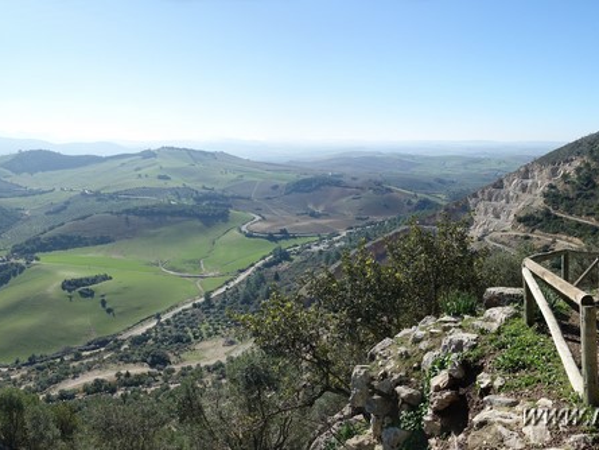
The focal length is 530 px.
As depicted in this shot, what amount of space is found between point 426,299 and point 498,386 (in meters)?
10.0

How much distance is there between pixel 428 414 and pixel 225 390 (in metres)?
15.7

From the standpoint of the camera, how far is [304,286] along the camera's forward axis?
19.3 metres

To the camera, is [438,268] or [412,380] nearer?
[412,380]

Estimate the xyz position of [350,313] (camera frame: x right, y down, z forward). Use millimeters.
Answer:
(1728, 2979, 18087)

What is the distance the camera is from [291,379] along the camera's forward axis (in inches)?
720

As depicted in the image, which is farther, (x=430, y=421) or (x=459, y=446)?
(x=430, y=421)

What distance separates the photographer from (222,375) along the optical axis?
78855 mm

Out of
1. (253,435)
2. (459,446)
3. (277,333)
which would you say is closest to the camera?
(459,446)

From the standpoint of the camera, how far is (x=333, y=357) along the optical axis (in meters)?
17.4

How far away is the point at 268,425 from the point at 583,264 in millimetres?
23559

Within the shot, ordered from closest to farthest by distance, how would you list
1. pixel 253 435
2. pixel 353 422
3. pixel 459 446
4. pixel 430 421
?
pixel 459 446 → pixel 430 421 → pixel 353 422 → pixel 253 435

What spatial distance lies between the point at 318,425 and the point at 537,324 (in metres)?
11.7

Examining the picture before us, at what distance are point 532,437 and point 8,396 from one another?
41859 millimetres

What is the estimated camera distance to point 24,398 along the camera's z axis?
42.0 m

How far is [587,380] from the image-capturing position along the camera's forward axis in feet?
23.5

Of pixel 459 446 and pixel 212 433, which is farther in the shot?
pixel 212 433

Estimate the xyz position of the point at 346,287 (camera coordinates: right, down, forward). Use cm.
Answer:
(163, 216, 1852)

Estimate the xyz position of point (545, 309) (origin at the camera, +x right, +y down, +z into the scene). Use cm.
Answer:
(395, 135, 864)

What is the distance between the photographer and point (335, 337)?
57.6 feet

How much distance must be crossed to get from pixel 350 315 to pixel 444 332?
5.76m

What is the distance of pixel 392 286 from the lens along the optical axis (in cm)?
1830

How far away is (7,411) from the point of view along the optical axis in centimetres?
3938
